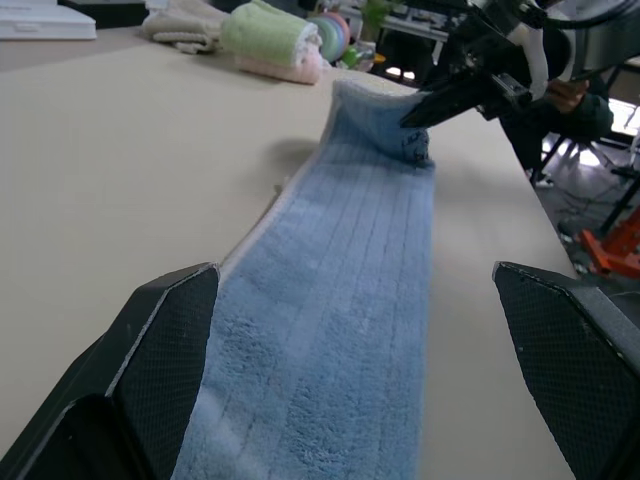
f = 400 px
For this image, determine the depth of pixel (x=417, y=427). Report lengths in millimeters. approximately 162 mm
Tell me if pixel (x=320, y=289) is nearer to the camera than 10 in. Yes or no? yes
